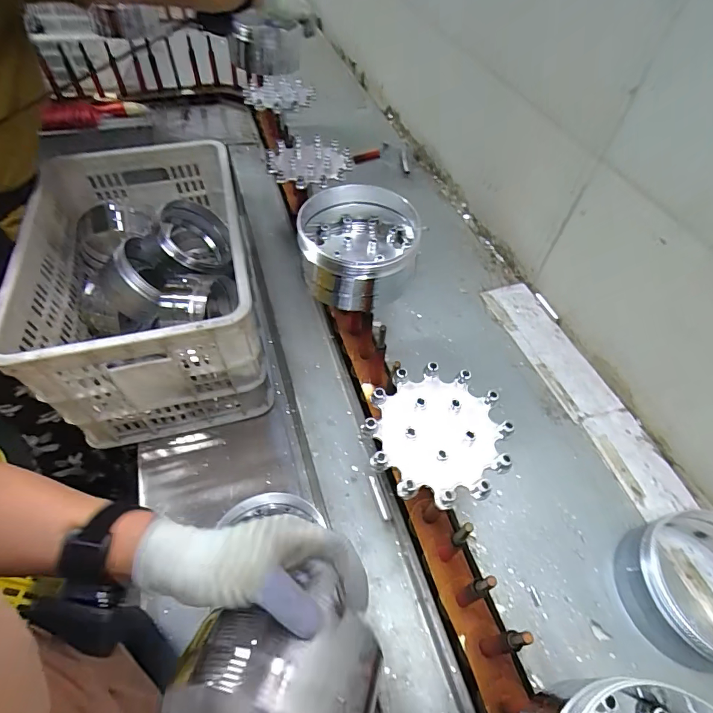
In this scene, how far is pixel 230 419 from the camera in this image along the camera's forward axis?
80.0 cm

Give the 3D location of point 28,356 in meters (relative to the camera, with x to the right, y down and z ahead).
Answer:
(-0.427, 0.000, 0.538)

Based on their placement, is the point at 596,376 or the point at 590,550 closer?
the point at 590,550

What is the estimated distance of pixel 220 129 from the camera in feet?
4.085

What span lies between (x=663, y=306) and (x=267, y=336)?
0.725m

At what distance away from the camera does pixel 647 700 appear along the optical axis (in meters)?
0.297

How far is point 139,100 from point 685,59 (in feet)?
4.116

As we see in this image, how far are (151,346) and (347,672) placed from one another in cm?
46.6

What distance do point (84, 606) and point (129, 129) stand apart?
121.4 centimetres

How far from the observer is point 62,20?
133.1 cm

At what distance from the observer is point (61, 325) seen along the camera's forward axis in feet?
2.384

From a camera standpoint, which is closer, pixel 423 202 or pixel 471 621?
pixel 471 621

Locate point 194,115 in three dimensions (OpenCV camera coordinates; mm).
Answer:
(-476, -706, 1214)

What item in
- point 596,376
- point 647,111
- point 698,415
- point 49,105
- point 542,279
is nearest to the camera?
point 647,111

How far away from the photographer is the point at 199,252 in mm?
1037

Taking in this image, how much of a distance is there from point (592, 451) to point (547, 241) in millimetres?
371

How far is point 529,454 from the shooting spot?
0.607 m

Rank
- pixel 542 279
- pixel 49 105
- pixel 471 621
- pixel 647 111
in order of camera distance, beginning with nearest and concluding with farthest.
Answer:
1. pixel 471 621
2. pixel 647 111
3. pixel 542 279
4. pixel 49 105

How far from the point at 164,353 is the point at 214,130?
3.133ft

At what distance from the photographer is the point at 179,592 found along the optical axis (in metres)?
0.308

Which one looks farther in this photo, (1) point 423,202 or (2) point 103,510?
(1) point 423,202

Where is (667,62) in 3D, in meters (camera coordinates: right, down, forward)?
(0.364, -0.344, 0.484)

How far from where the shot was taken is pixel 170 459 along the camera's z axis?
768 millimetres
